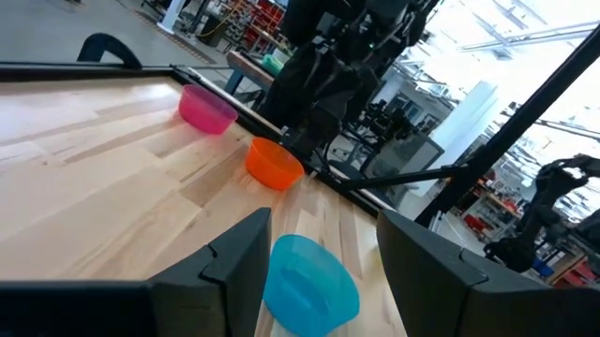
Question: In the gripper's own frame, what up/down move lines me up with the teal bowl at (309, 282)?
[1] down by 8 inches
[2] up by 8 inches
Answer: 1

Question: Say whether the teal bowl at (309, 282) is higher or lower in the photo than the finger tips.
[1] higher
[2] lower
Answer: 2

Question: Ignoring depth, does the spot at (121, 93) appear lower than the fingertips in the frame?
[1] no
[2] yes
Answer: 1

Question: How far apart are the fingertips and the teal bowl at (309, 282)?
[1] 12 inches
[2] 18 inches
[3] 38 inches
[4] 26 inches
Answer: 1

